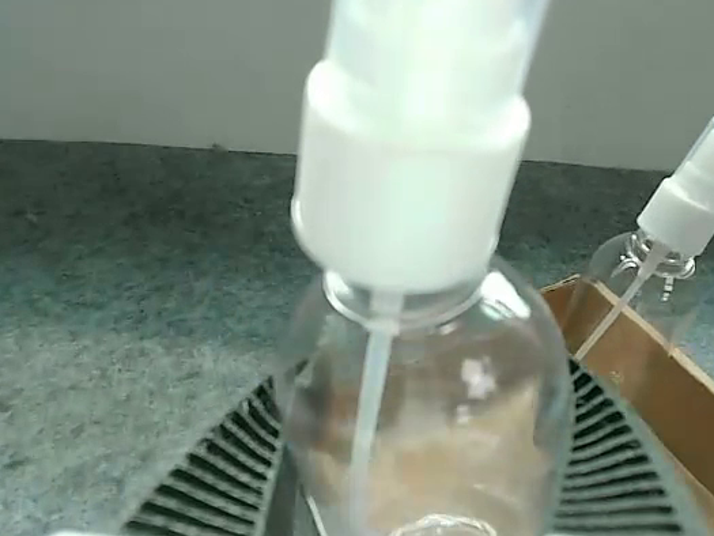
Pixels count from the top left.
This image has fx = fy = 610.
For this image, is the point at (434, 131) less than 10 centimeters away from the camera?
Yes.
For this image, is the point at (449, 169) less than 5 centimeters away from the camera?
No.
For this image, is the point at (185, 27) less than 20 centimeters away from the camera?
No.
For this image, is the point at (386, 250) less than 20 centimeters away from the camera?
Yes.
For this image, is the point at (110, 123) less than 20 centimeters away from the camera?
No.
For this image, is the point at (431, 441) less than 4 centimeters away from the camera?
No.
